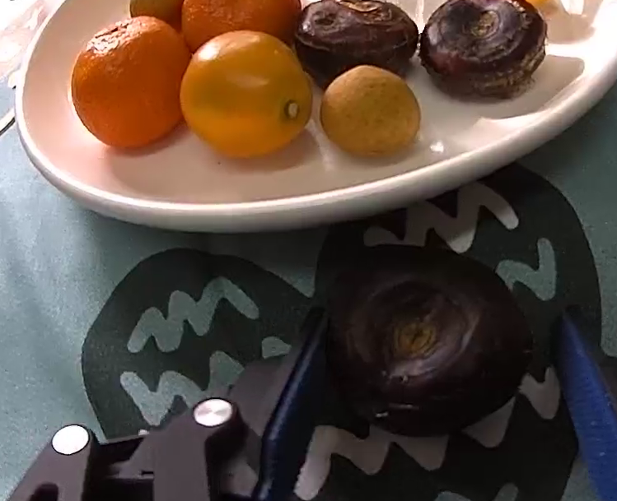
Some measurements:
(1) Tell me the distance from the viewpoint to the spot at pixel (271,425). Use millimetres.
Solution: 85
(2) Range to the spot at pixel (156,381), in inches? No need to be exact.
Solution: 5
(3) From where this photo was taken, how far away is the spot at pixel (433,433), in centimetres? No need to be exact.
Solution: 10
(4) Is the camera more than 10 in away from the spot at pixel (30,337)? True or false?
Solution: false
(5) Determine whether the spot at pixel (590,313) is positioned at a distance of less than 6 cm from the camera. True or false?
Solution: false
